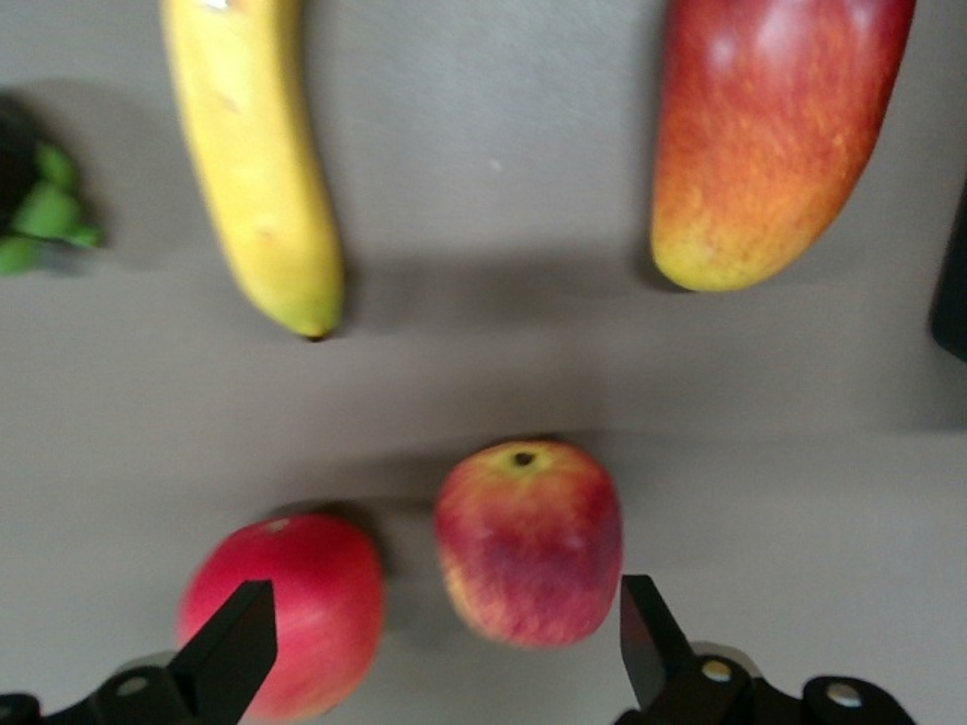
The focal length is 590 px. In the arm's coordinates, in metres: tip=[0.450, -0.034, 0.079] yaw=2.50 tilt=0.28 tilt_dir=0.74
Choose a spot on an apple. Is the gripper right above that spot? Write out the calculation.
Apple: at (531, 541)
Spot straight below the gripper: (465, 502)
Gap right in the image ≈ 0.023 m
Gap up in the image ≈ -0.008 m
Image right, in the arm's axes = (cos(yaw), sin(yaw)) = (cos(2.50), sin(2.50)) = (-0.801, 0.598)
Image up, in the arm's axes = (-sin(yaw), cos(yaw)) = (-0.598, -0.801)
Move = gap right × image right + gap up × image up = 0.023 × (-0.801, 0.598) + (-0.008) × (-0.598, -0.801) = (-0.014, 0.020) m
New position = tip + move = (0.450, -0.034) + (-0.014, 0.020) = (0.436, -0.014) m
Distance to move = √((-0.014)² + 0.020²) = 0.024 m
Lined up (within 0.02 m)? 0.024 ≥ 0.02, so no
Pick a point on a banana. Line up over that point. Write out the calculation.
Banana: at (248, 151)
Spot straight below the gripper: (465, 502)
Gap right in the image ≈ -0.064 m
Gap up in the image ≈ 0.116 m
Image right, in the arm's axes = (cos(yaw), sin(yaw)) = (cos(2.50), sin(2.50)) = (-0.801, 0.598)
Image up, in the arm's axes = (-sin(yaw), cos(yaw)) = (-0.598, -0.801)
Move = gap right × image right + gap up × image up = -0.064 × (-0.801, 0.598) + 0.116 × (-0.598, -0.801) = (-0.018, -0.131) m
New position = tip + move = (0.450, -0.034) + (-0.018, -0.131) = (0.432, -0.165) m
Distance to move = √((-0.018)² + (-0.131)²) = 0.132 m
Lined up to begin with (within 0.02 m)? 0.132 ≥ 0.02, so no
